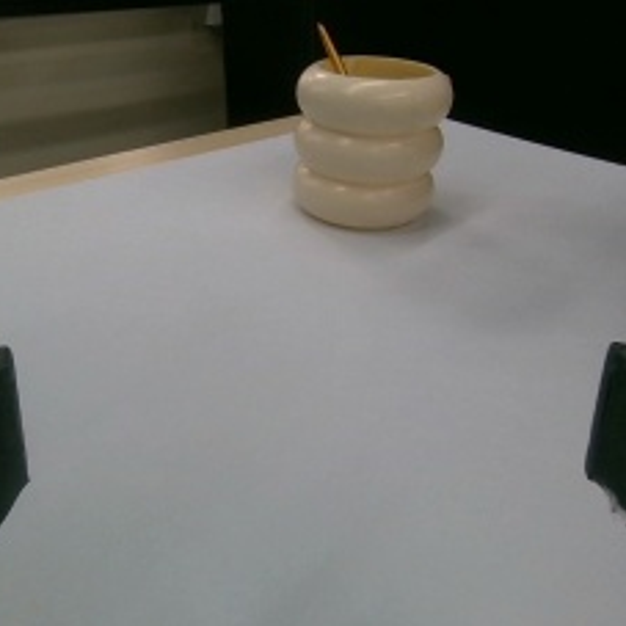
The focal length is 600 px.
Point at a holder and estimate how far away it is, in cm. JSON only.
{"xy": [373, 139], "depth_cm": 38.0}
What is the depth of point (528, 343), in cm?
30.8
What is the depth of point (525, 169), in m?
0.53
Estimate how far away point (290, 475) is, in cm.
23.1
